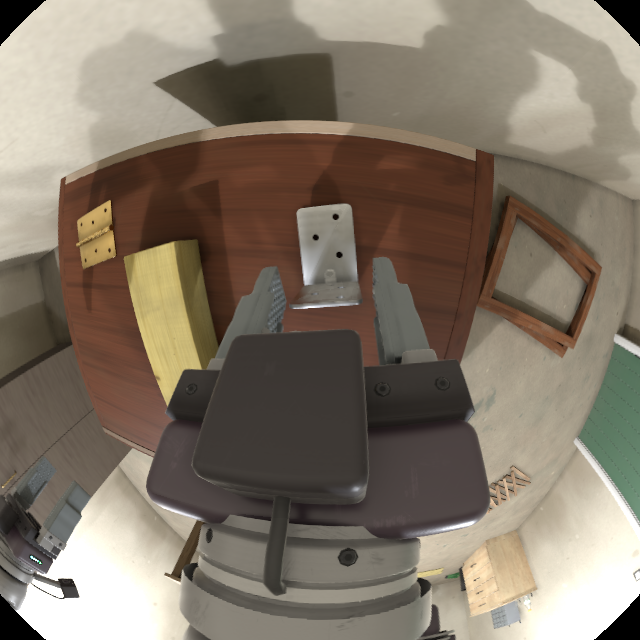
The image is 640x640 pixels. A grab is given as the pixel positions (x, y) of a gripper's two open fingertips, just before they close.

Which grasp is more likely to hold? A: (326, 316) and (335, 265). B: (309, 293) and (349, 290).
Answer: A

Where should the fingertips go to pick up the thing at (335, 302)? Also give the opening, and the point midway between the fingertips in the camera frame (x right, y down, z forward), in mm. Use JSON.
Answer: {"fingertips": [[327, 271], [331, 310]], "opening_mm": 26, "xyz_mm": [6, -18, 161]}

